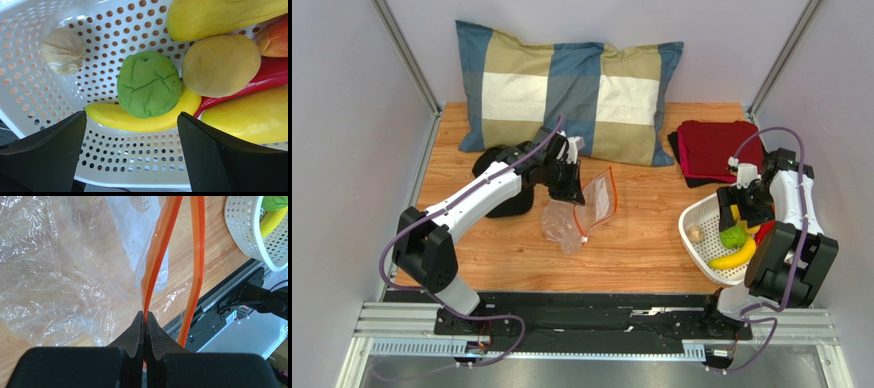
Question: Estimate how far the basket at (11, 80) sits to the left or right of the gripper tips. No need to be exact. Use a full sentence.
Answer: The left/right gap between the gripper fingers and the basket at (11, 80) measures 12 cm left.

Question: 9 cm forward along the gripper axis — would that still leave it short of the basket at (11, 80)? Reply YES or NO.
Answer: NO

